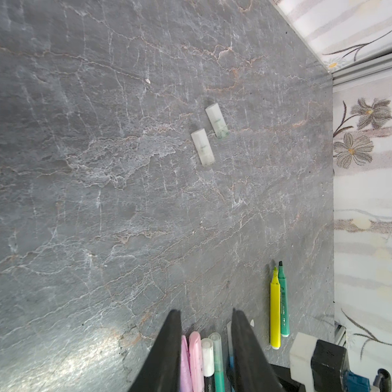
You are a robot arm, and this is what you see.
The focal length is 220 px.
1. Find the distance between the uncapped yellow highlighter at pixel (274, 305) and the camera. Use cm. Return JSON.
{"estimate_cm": 34.7}
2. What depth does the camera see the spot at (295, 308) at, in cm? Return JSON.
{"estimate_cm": 42.6}
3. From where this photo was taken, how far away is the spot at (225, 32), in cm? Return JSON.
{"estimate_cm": 27.8}
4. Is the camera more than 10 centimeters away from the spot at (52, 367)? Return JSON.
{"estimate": true}
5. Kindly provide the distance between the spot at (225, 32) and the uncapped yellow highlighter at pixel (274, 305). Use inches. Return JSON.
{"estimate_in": 14.8}
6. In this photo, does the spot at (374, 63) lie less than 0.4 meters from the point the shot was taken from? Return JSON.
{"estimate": false}
